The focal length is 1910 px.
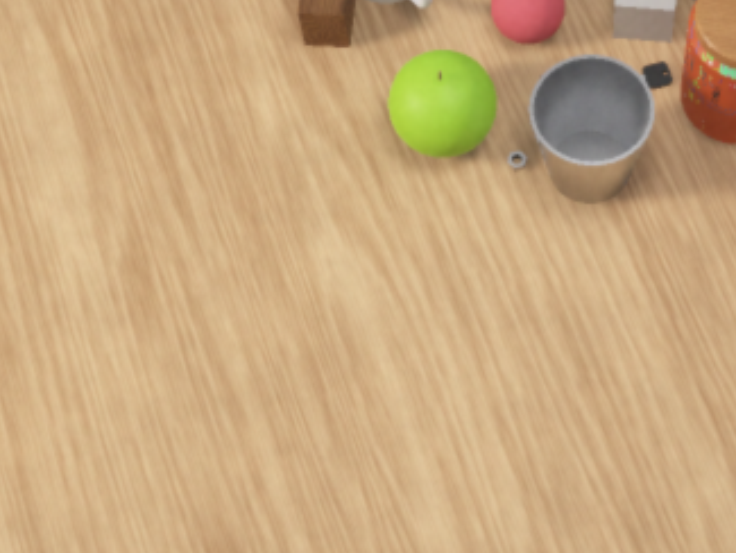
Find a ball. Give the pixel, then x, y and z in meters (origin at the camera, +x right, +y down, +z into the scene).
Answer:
(528, 7), at (0.119, -0.200, 1.414)

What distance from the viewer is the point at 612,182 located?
136.3 cm

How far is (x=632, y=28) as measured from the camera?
1.44m

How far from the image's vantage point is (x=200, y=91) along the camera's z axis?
1.47 metres

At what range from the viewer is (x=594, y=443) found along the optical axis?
4.365 feet

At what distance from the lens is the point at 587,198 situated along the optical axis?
1391mm
